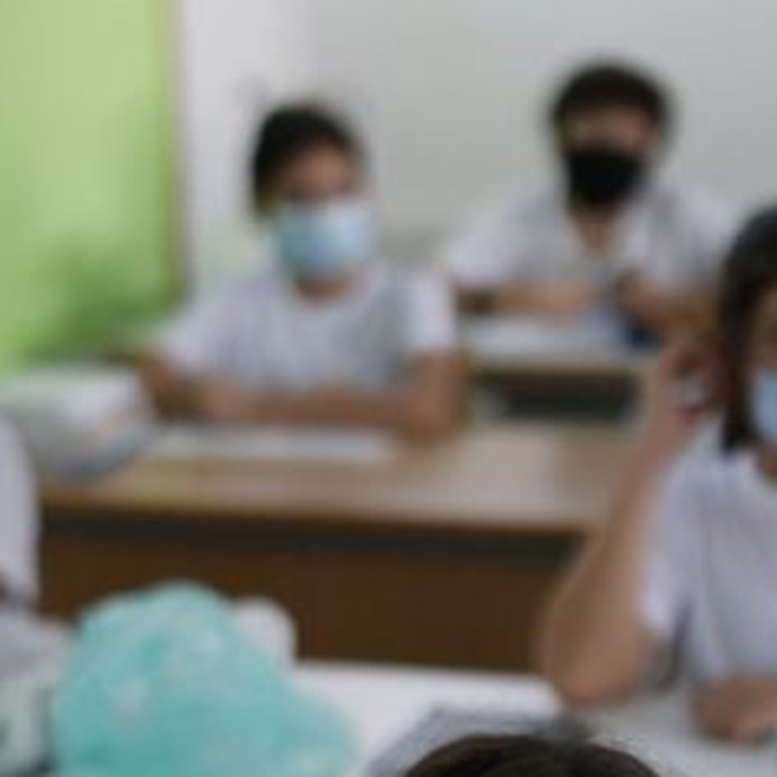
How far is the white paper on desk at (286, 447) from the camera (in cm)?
487.1
